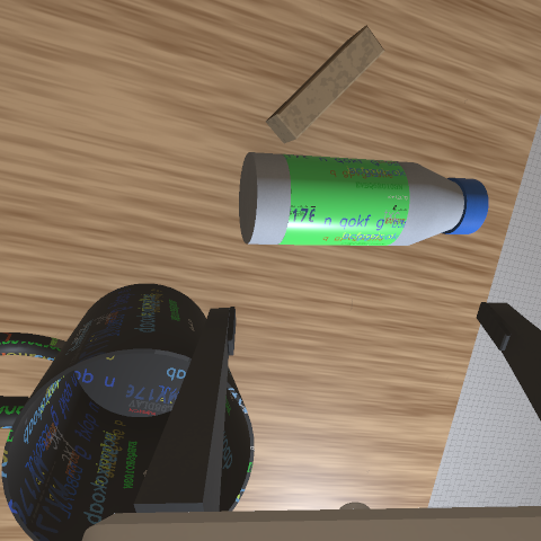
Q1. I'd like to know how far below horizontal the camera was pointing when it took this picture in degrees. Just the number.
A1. 72

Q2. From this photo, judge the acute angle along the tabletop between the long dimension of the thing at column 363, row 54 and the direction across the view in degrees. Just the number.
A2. 43

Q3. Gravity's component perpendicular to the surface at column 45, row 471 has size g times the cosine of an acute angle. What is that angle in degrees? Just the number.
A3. 89

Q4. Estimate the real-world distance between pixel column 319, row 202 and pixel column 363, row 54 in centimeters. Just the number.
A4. 8

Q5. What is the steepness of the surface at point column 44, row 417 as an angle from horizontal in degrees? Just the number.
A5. 89

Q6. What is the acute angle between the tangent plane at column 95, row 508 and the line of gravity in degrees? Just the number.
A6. 1

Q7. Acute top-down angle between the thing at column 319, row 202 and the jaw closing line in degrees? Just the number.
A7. 3

